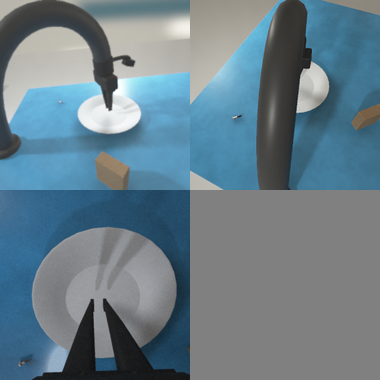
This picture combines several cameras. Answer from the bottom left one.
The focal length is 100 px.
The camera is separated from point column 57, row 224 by 153 mm.
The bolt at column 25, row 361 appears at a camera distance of 230 mm.
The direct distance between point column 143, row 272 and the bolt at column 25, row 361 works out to 311 mm.
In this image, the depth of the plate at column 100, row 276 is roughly 178 mm.
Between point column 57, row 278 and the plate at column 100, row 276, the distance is 72 mm.
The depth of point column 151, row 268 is 168 mm.
